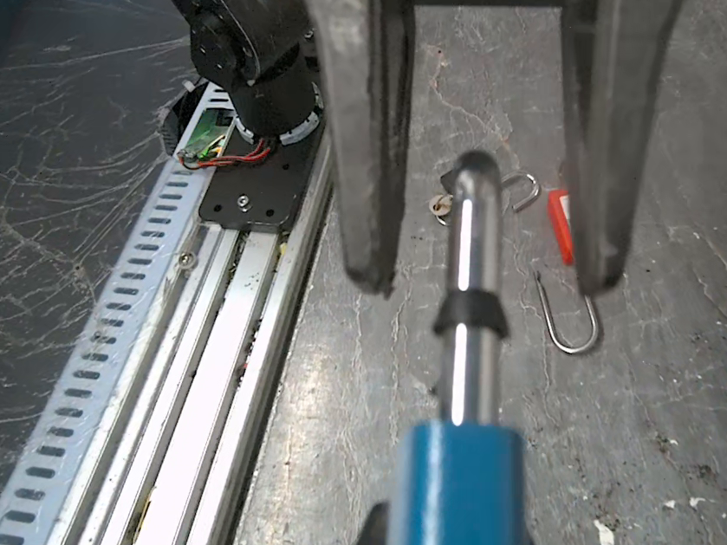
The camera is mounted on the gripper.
camera-to-surface at x=134, y=16 distance	23.0 inches
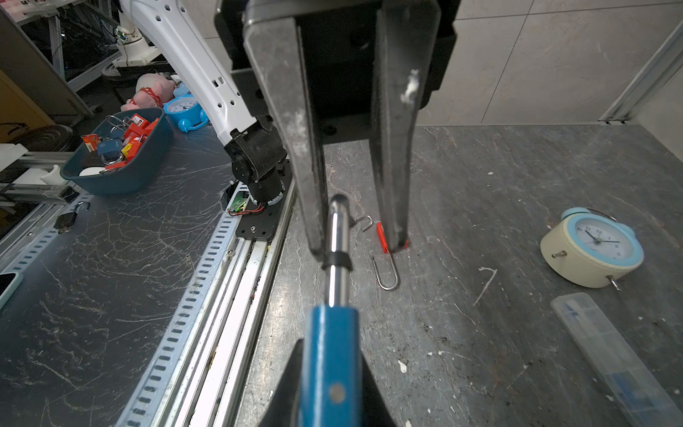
camera-to-surface at x=116, y=67 distance	40.0 inches
